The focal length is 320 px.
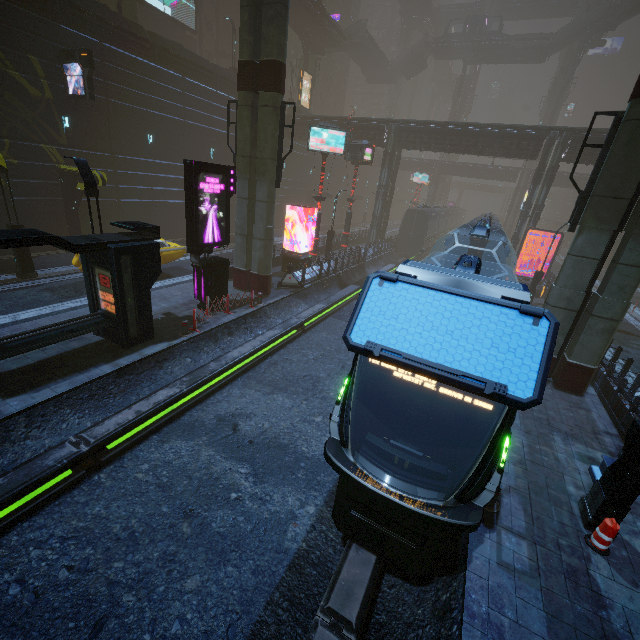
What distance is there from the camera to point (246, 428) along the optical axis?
31.4 ft

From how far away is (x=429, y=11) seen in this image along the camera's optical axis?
64.9 metres

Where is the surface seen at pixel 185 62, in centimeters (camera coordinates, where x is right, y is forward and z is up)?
(-1026, 2442, 1965)

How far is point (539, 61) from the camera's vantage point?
50.7 metres

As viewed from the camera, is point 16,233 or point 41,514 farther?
point 16,233

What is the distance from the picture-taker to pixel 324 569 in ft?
20.8

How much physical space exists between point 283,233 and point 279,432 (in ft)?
103

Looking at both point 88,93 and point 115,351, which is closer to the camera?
point 115,351

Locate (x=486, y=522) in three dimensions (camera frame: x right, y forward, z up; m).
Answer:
(3.39, 6.51, -4.12)

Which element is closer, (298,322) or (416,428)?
(416,428)

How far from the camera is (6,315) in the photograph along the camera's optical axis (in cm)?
1177

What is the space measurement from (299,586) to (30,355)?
999cm

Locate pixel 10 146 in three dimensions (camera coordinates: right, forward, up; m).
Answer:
(-16.23, 16.78, 9.10)

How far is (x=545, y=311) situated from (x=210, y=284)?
1247cm

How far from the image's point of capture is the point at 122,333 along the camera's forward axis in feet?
34.2

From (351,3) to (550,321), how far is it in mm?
78999

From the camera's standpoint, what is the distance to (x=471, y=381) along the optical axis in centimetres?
409

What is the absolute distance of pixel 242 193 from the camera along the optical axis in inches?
614

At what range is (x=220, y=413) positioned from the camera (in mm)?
10016

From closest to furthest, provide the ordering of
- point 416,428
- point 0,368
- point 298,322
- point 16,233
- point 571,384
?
point 416,428
point 16,233
point 0,368
point 571,384
point 298,322

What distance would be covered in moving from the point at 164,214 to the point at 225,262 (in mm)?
15684

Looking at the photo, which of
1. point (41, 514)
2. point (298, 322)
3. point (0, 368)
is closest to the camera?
point (41, 514)

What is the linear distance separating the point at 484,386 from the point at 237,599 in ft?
18.7
